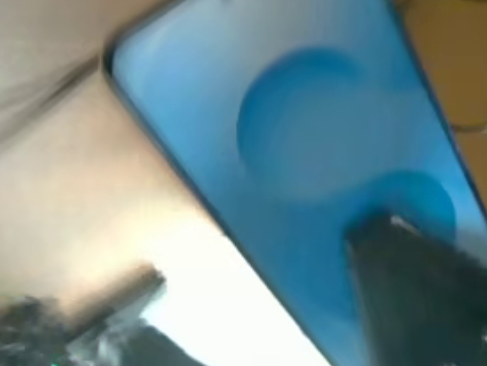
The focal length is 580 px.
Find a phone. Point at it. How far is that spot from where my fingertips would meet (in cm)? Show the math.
Where the fingertips would meet: at (304, 338), depth: about 9.5 cm
Phone: at (267, 79), depth: about 15.2 cm
Ahead = object depth - fingertip depth = 15.2 - 9.5 = 5.7 cm
Right of the fingertips: about -1.0 cm
Down from the fingertips: about -4.8 cm
Distance = sqrt(ahead^2 + right^2 + down^2) = sqrt(5.7^2 + (-1.0)^2 + (-4.8)^2) = 7.5 cm
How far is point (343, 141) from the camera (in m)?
0.167
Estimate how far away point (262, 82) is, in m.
0.151
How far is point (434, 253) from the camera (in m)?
0.188
